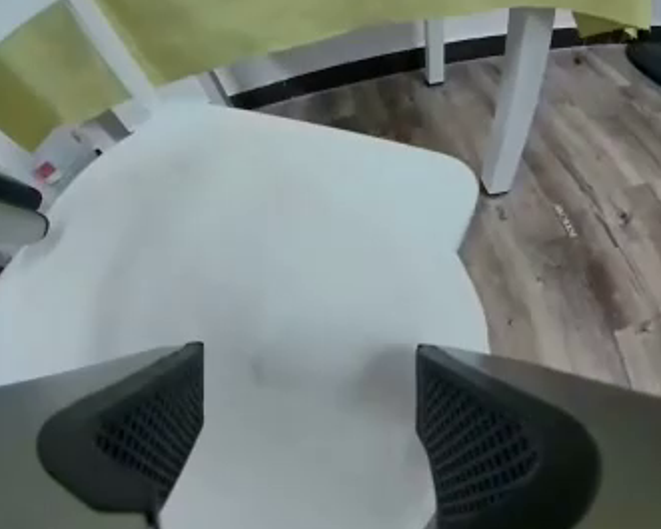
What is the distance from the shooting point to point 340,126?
900mm

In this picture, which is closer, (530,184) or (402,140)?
(530,184)

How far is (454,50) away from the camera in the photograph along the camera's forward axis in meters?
0.882

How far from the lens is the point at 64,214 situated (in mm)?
218

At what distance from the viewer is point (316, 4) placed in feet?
0.874

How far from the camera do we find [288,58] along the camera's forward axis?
879 millimetres

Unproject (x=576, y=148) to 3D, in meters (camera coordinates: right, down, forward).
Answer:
(0.673, -0.281, 0.657)

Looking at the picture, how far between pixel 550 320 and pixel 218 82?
1.150 m

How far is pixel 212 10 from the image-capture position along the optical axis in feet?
0.844

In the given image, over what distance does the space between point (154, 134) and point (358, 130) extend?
2.310 feet

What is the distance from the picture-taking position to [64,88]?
30.8 cm

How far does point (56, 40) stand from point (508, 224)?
0.883 meters

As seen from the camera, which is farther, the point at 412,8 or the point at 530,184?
the point at 530,184

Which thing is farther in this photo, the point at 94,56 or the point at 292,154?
the point at 94,56

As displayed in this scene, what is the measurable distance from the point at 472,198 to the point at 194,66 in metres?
0.377

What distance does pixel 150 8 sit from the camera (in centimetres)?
24.1

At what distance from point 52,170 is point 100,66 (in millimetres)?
1046

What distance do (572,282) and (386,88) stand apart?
0.826 meters

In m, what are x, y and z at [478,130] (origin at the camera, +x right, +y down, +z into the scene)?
(0.435, -0.369, 0.770)

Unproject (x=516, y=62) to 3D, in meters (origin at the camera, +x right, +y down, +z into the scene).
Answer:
(0.300, -0.299, 0.367)

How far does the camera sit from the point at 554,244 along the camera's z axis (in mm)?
579

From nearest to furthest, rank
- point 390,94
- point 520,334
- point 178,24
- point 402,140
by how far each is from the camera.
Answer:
point 178,24 → point 520,334 → point 402,140 → point 390,94

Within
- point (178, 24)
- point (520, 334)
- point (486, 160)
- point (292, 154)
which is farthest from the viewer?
point (486, 160)
